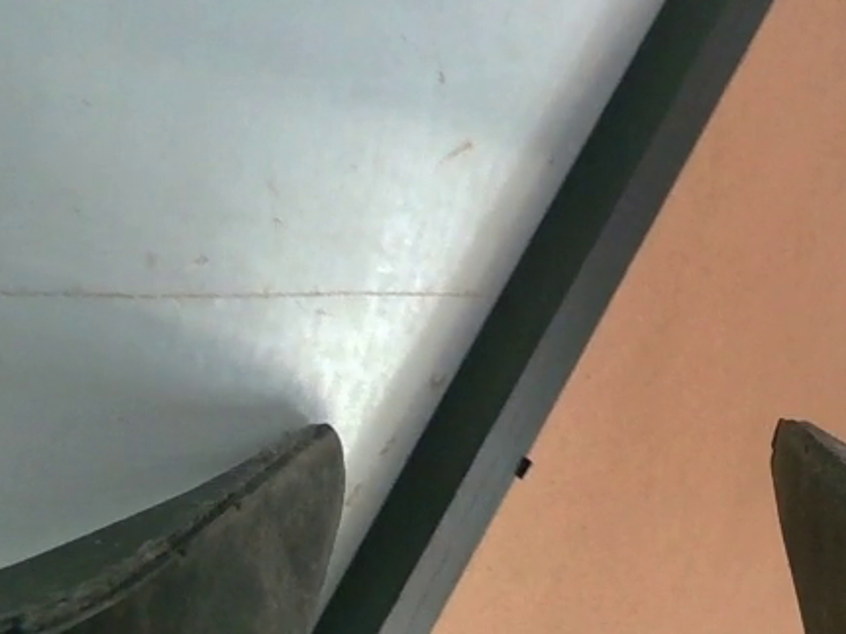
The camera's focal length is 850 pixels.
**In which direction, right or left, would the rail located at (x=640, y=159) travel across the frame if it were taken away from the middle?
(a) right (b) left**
(a) right

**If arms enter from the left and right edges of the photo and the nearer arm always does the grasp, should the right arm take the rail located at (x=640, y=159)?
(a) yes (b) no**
(a) yes

